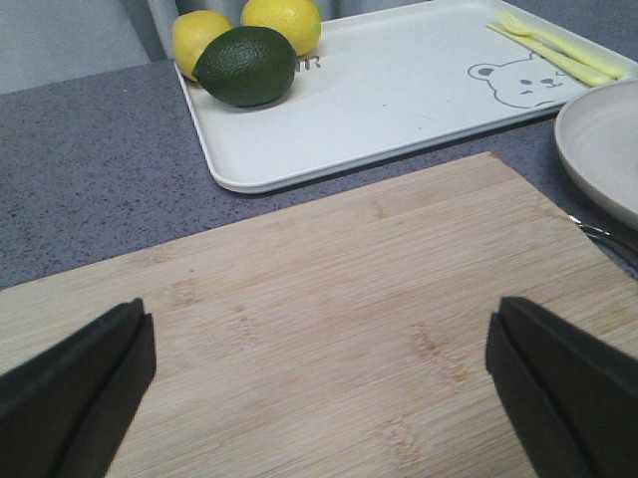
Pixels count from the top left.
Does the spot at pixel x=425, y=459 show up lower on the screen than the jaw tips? yes
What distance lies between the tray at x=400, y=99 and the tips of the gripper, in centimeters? about 34.9 centimeters
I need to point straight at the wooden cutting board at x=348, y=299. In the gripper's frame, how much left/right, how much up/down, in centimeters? right: 1.7 centimeters / down: 5.5 centimeters
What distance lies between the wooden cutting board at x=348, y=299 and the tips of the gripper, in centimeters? about 13.6 centimeters
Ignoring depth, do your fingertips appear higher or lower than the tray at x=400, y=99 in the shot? lower
